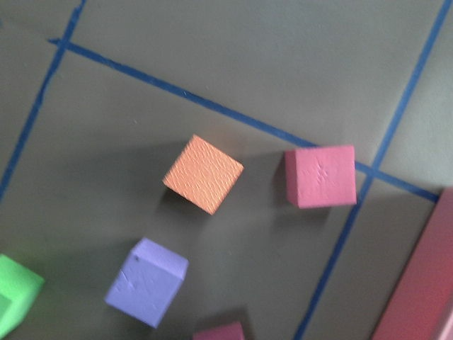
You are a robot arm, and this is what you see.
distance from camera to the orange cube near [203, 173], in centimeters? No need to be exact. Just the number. 33
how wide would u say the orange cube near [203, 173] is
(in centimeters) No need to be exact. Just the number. 6
